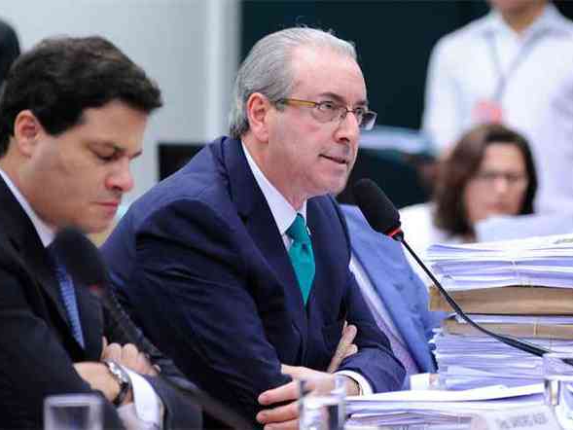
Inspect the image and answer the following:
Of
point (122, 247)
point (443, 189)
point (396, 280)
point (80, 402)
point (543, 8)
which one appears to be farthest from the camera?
point (543, 8)

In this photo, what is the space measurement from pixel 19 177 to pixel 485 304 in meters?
1.20

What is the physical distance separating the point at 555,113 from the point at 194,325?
6.06m

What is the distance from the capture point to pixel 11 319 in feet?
13.4

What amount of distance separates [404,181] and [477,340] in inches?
298

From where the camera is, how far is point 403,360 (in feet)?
19.6

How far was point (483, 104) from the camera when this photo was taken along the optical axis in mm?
10863

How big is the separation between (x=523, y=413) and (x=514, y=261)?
43.7 inches

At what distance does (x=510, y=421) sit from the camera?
401 centimetres

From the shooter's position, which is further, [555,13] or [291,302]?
[555,13]

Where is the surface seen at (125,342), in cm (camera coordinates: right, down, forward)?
(-26, 21, 467)

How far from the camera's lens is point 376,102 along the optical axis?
44.2ft

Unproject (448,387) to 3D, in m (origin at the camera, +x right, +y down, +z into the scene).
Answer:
(0.30, 0.32, 5.29)

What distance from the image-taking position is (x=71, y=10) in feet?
35.7

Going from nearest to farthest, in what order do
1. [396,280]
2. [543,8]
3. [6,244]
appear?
[6,244] < [396,280] < [543,8]

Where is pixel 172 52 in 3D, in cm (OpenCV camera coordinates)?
(-50, -71, 1234)

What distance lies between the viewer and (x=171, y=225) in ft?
16.4

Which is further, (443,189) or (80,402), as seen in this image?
(443,189)

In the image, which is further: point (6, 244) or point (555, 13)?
point (555, 13)

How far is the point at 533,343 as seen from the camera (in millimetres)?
5185

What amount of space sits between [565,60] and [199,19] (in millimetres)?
2394

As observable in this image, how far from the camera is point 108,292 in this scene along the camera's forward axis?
4.06 m

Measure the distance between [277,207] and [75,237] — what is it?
4.75 feet
